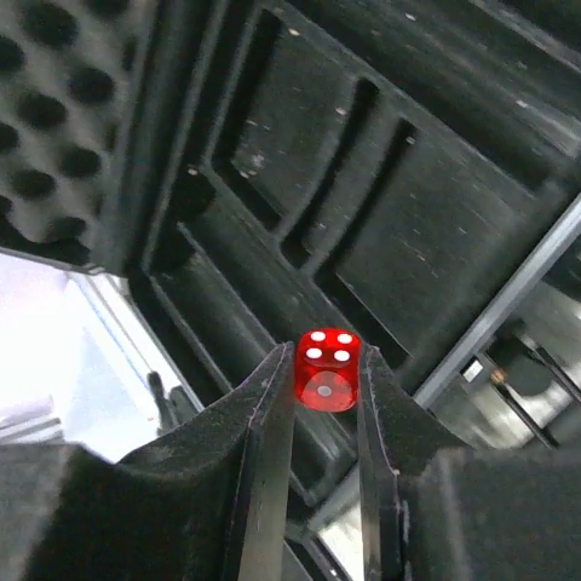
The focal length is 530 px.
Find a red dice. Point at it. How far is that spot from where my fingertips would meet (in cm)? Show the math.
Where the fingertips would meet: at (326, 354), depth ≈ 14.9 cm
Red dice: at (328, 350), depth ≈ 14.7 cm
Forward = object depth − fingertip depth = 14.7 − 14.9 = -0.2 cm
Right of the fingertips ≈ 0.1 cm
Down from the fingertips ≈ -0.1 cm
Distance = √(forward² + right² + down²) = √((-0.2)² + 0.1² + (-0.1)²) = 0.2 cm
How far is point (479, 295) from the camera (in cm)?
19.2
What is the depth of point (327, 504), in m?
0.253
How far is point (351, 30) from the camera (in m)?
0.240
